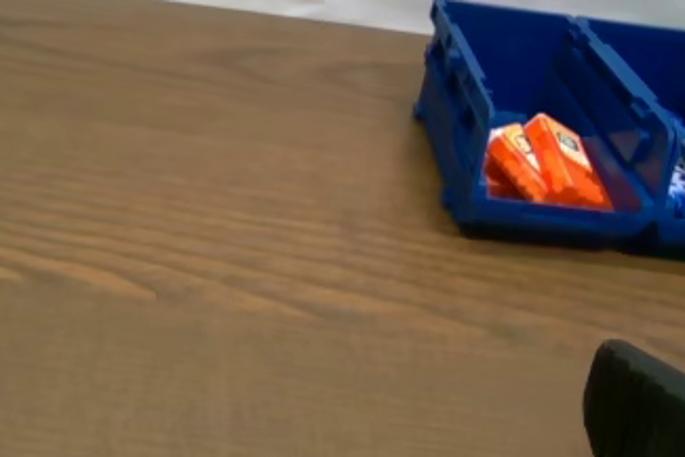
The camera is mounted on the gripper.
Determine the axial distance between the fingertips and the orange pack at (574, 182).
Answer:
261mm along the approach axis.
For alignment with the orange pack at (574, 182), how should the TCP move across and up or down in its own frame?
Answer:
Go 165mm to the right and 119mm down.
